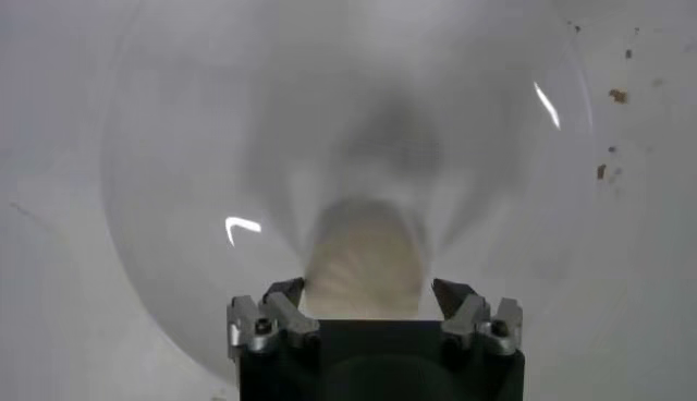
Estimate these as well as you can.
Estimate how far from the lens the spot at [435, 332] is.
159 mm
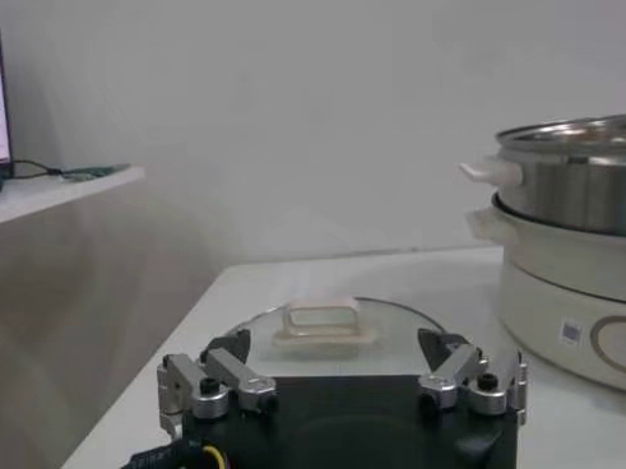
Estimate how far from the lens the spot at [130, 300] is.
883 mm
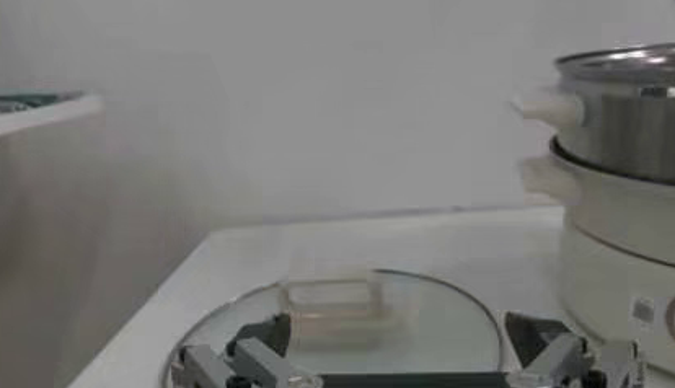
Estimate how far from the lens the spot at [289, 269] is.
638 mm
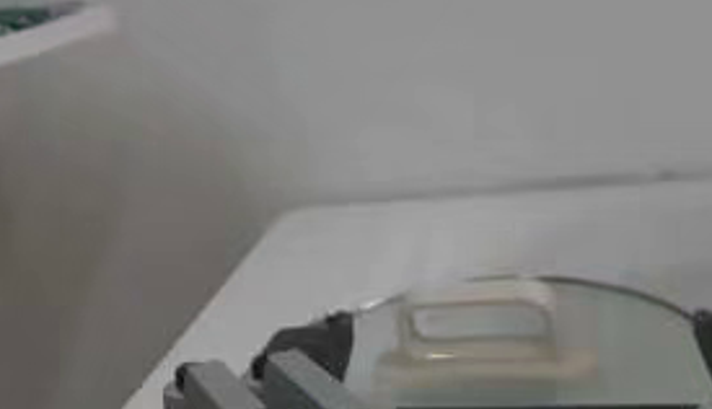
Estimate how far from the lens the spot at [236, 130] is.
832 mm
